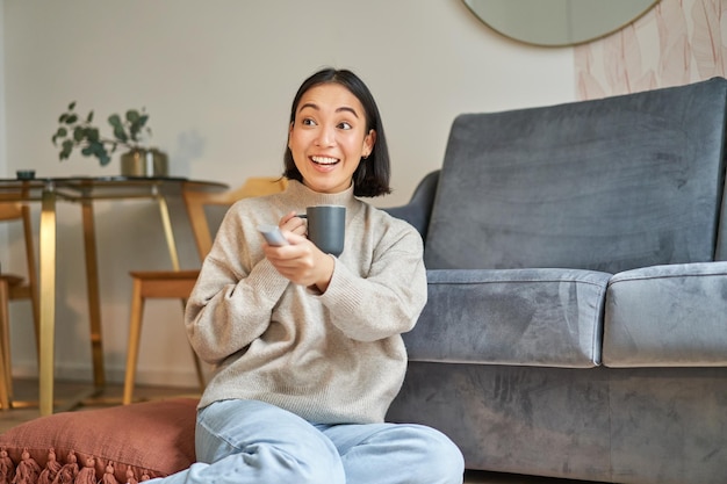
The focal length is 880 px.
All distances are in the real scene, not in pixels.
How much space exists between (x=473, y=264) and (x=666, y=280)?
69 centimetres

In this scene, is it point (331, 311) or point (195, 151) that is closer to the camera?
point (331, 311)

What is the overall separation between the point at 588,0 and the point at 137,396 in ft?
6.74

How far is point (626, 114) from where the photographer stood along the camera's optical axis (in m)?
2.21

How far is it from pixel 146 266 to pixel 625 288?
7.84 ft

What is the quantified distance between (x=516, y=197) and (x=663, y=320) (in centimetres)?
78

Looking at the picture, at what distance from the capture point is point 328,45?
3.15 meters

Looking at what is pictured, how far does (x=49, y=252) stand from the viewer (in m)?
2.77

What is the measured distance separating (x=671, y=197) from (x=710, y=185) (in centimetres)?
9

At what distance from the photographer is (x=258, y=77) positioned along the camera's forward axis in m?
3.30

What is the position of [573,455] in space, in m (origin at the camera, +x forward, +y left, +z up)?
(1.70, -0.40, -0.41)

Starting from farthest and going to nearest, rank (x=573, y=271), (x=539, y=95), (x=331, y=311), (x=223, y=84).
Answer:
(x=223, y=84) > (x=539, y=95) > (x=573, y=271) > (x=331, y=311)

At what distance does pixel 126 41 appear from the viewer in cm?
359

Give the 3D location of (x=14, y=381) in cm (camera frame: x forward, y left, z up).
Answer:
(379, 151, -60)

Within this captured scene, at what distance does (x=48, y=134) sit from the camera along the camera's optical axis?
3781mm

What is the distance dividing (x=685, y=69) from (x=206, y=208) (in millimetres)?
1811

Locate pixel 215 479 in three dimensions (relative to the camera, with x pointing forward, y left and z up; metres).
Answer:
(1.23, 0.21, -0.33)

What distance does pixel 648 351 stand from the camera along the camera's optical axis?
1540 millimetres

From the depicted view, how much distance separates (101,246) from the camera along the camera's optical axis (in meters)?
3.66

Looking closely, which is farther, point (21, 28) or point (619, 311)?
point (21, 28)

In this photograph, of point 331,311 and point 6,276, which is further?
point 6,276

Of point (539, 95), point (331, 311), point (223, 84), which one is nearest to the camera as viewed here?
point (331, 311)

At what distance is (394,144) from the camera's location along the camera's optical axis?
3.01 m
